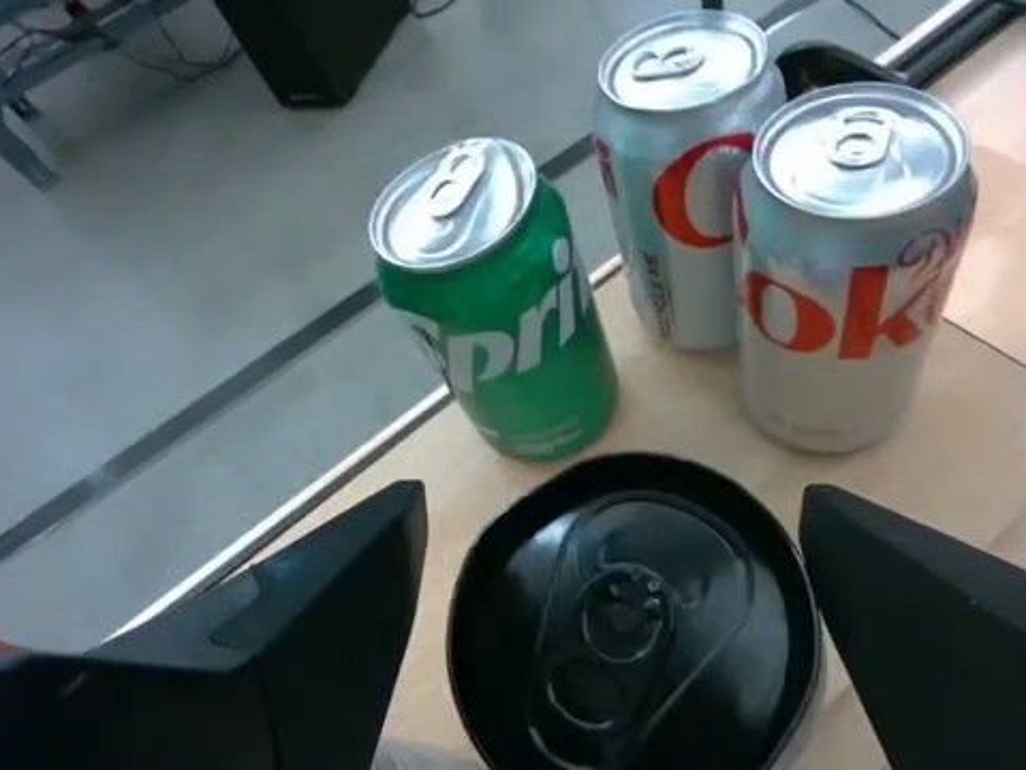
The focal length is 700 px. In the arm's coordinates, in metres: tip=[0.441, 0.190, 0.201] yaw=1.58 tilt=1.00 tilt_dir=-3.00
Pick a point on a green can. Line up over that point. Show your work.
Green can: pixel (486, 285)
Going straight down, the gripper lands at: (687, 741)
Gap right in the image ≈ -0.038 m
Gap up in the image ≈ 0.096 m
Image right, in the arm's axes = (cos(yaw), sin(yaw)) = (cos(1.58), sin(1.58)) = (-0.009, 1.000)
Image up, in the arm's axes = (-sin(yaw), cos(yaw)) = (-1.000, -0.009)
Move = gap right * image right + gap up * image up = -0.038 * (-0.009, 1.000) + 0.096 * (-1.000, -0.009) = (-0.096, -0.039) m
New position = tip + move = (0.441, 0.190) + (-0.096, -0.039) = (0.345, 0.151) m
Distance to move = sqrt((-0.096)^2 + (-0.039)^2) = 0.104 m
Lined up to begin with (within 0.02 m)? 0.104 >= 0.02, so no
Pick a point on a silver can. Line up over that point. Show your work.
Silver can: pixel (856, 199)
Going straight down, the gripper lands at: (687, 741)
Gap right in the image ≈ 0.064 m
Gap up in the image ≈ 0.093 m
Image right, in the arm's axes = (cos(yaw), sin(yaw)) = (cos(1.58), sin(1.58)) = (-0.009, 1.000)
Image up, in the arm's axes = (-sin(yaw), cos(yaw)) = (-1.000, -0.009)
Move = gap right * image right + gap up * image up = 0.064 * (-0.009, 1.000) + 0.093 * (-1.000, -0.009) = (-0.094, 0.063) m
New position = tip + move = (0.441, 0.190) + (-0.094, 0.063) = (0.347, 0.253) m
Distance to move = sqrt((-0.094)^2 + 0.063^2) = 0.113 m
Lined up to begin with (within 0.02 m)? 0.113 >= 0.02, so no
